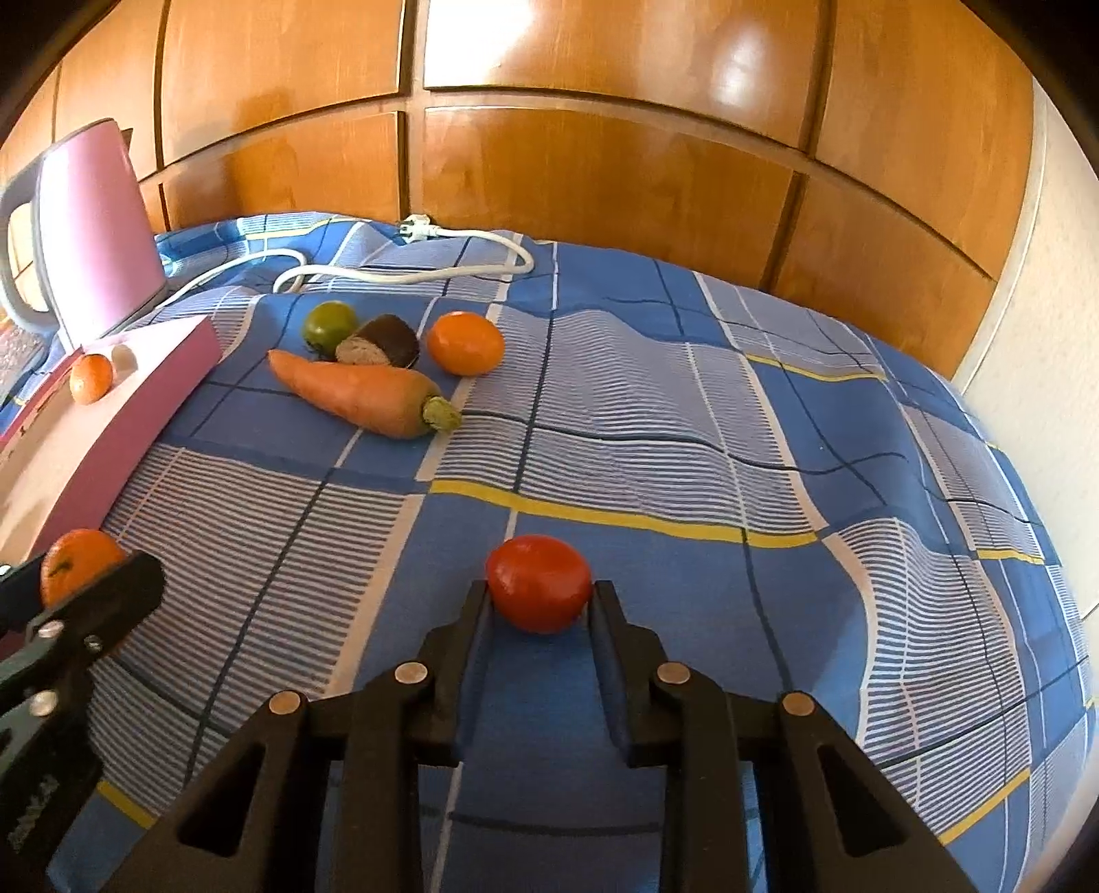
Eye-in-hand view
Suppose a person claims the green fruit at <330, 321> is closer to the lens than the red tomato at <540, 581>. Is that person wrong or right? Format: JSON
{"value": "wrong"}
Suppose a gust pushed the red tomato at <540, 581> rightward in the camera's view. Would that bring it nearer to the green fruit at <330, 321> side to side? Format: JSON
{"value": "no"}
With focus locked on the green fruit at <330, 321>, does the red tomato at <540, 581> sit behind the focus or in front of the focus? Format: JSON
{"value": "in front of the focus"}
